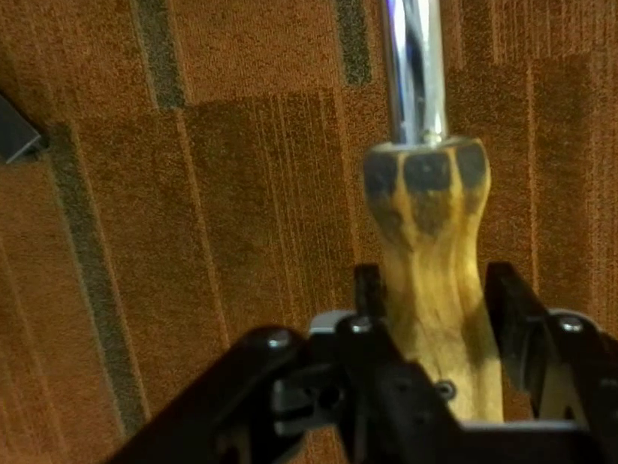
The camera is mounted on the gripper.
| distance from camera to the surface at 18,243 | 98.0 centimetres |
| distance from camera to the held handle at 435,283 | 13.3 centimetres |
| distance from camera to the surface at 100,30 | 90.5 centimetres |
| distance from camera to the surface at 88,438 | 108.9 centimetres |
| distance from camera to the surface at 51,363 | 104.2 centimetres |
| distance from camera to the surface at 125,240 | 99.2 centimetres |
